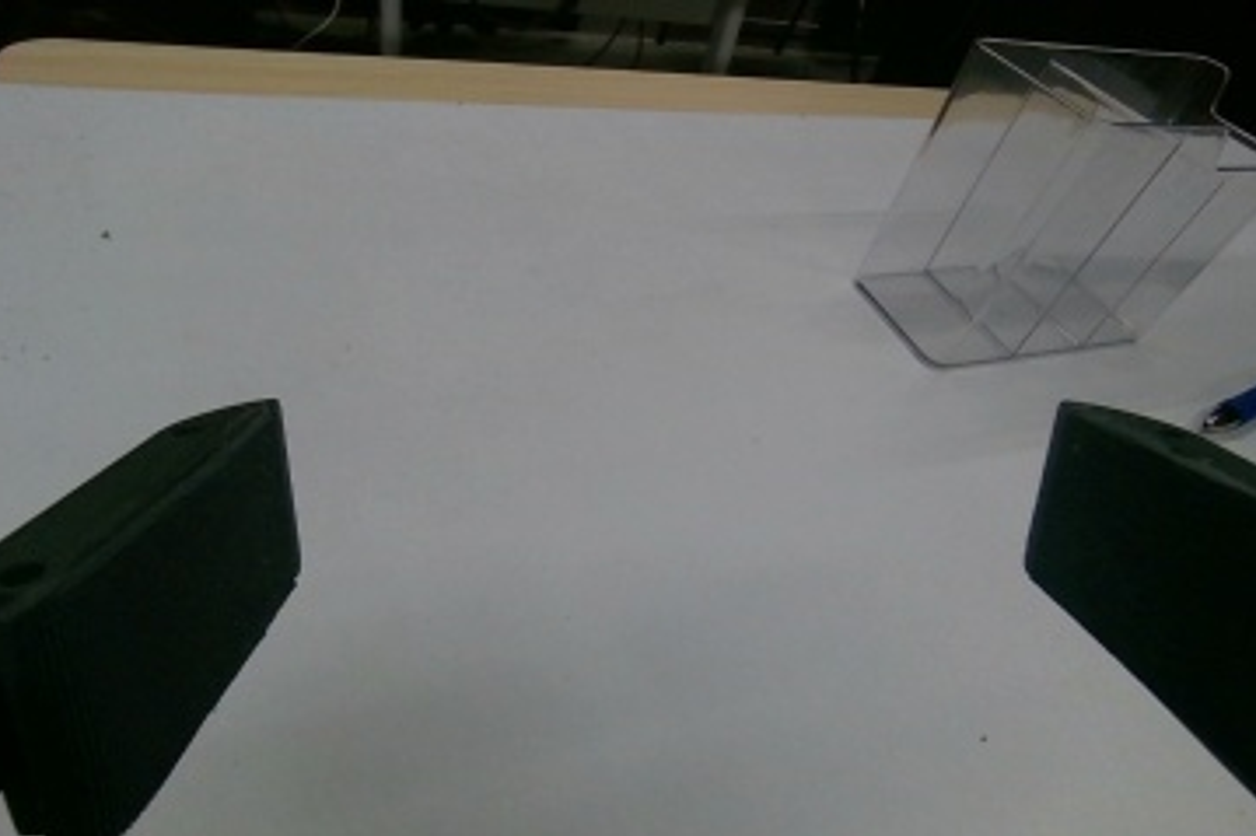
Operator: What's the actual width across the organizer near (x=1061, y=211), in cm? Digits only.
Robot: 16.3
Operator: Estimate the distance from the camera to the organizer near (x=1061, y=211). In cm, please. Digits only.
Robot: 26.1
